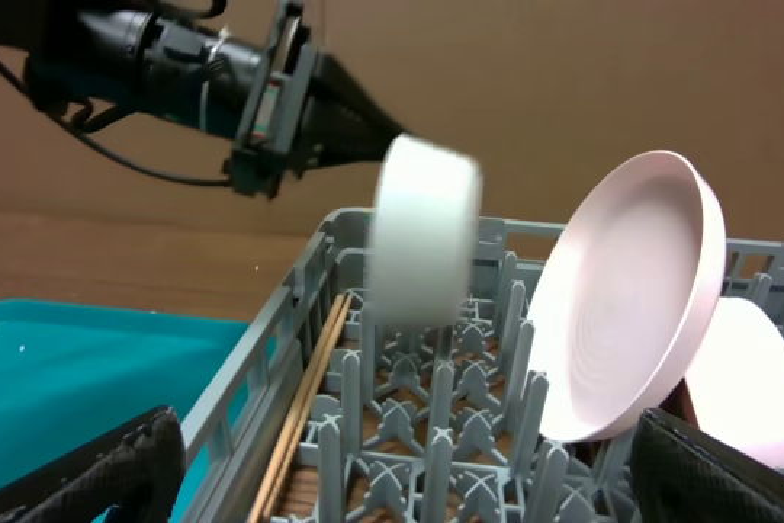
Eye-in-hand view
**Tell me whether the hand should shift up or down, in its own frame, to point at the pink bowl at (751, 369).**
down

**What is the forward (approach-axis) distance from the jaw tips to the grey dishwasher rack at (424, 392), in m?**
0.204 metres

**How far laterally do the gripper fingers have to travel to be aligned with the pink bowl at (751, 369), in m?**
0.161 metres right

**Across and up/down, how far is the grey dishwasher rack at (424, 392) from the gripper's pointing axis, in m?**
0.013 metres right; 0.162 metres down

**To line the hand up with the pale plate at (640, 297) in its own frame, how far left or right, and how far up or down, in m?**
0.135 metres right; 0.061 metres down

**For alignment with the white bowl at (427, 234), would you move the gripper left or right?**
right

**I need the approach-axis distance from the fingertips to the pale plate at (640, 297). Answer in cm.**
16.7 centimetres

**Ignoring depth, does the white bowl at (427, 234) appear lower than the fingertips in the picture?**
no

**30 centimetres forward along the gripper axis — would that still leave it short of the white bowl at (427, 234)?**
no

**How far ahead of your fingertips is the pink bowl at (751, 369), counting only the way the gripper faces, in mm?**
107 millimetres

